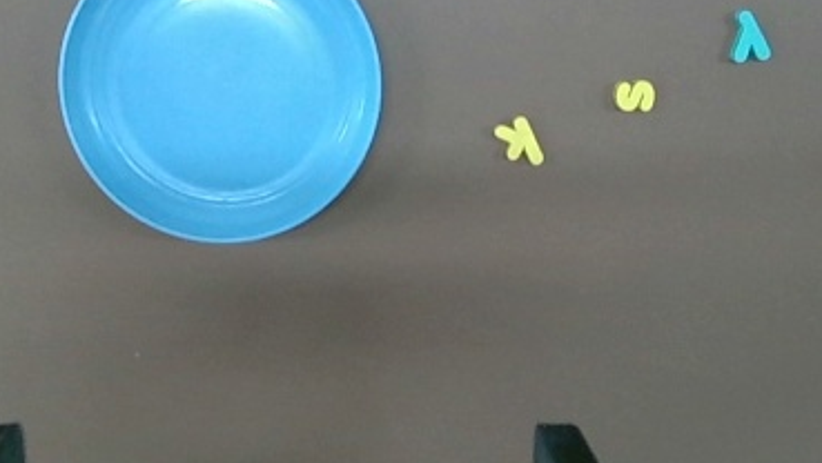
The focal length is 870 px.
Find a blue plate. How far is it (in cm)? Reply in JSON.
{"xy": [219, 79], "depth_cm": 54.5}
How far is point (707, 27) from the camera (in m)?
0.548
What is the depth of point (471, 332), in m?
0.578
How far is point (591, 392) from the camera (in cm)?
58.4
